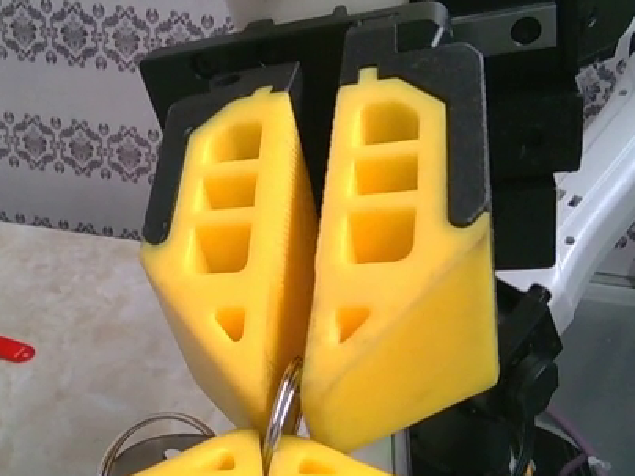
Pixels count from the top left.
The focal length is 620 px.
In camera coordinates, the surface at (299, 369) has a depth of 9.8cm.
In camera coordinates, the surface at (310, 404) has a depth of 8.4cm.
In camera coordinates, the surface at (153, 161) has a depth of 71.2cm.
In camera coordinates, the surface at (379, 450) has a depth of 45.1cm.
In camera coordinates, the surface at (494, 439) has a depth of 39.8cm.
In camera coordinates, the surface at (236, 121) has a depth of 11.7cm.
